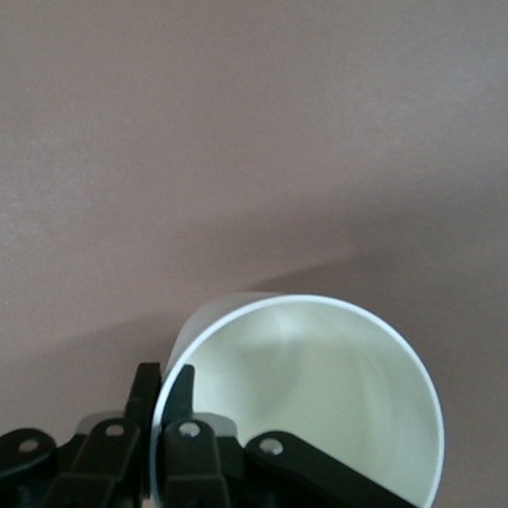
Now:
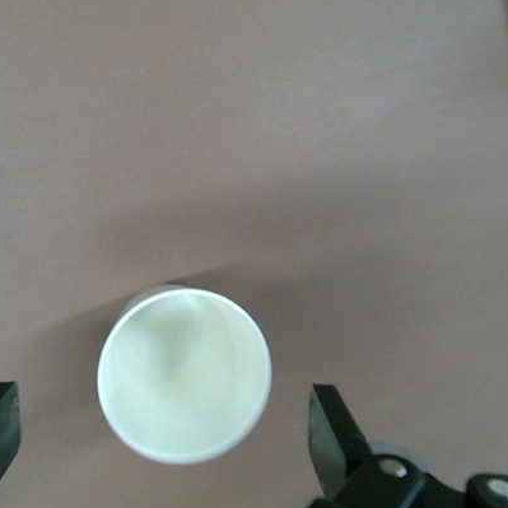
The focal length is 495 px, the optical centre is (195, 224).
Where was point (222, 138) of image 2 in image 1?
[284, 115]
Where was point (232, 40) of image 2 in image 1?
[298, 5]
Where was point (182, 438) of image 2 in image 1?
hidden
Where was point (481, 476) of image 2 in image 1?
on the gripper
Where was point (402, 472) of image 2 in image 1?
on the gripper
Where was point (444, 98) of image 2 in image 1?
out of view
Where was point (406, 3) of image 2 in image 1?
out of view
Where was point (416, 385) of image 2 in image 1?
out of view
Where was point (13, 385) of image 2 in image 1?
on the gripper
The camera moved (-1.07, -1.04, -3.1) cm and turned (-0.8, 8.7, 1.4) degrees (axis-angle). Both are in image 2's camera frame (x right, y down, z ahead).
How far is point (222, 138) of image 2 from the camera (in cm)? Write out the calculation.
In image 1: (284, 115)
Lens distortion: small
Corrected for the turn = (284, 115) rotated by (0.8, -8.7, -1.4) degrees = (205, 108)
Disparity in y = 108 − 138 = -30 px
Pixels from centre = 108 − 224 = -116 px
Depth = (focal length × move down − pixels from centre × move ahead) / disparity = (495 × (-1.04) − (-116) × (-3.1)) / (-30) = (-514.8 − 359.6) / (-30) = -874.4 / (-30) = 29.1 cm
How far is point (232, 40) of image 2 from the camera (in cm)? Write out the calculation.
In image 1: (298, 5)
Lens distortion: small
Corrected for the turn = (298, 5) rotated by (0.8, -8.7, -1.4) degrees = (216, -1)
Disparity in y = -1 − 40 = -41 px
Pixels from centre = -1 − 224 = -225 px
Depth = (focal length × move down − pixels from centre × move ahead) / disparity = (495 × (-1.04) − (-225) × (-3.1)) / (-41) = (-514.8 − 697.5) / (-41) = -1212.3 / (-41) = 29.6 cm
